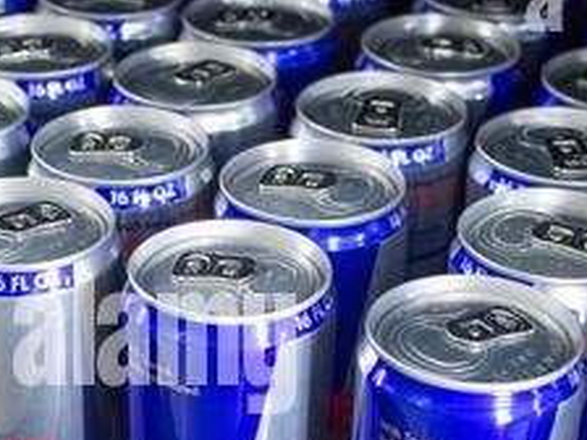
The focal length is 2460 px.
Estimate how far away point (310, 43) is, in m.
0.855
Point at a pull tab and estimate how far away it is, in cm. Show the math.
Location: (488, 326)
Endpoints: (446, 328), (530, 323)
Span in pixels = √((530 − 446)² + (328 − 323)²) = 84 px
Actual span ≈ 2.4 cm
Depth = focal length × actual span ÷ span in pixels = 2460 × 2.4 ÷ 84 = 70.3 cm
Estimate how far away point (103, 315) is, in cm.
71.7
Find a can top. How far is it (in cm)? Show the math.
Location: (475, 333)
Endpoints: (365, 323), (580, 344)
Span in pixels = √((580 − 365)² + (344 − 323)²) = 216 px
Actual span ≈ 6.1 cm
Depth = focal length × actual span ÷ span in pixels = 2460 × 6.1 ÷ 216 = 69.5 cm
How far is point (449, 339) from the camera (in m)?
0.689
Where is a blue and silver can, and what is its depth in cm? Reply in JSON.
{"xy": [17, 399], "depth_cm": 71.6}
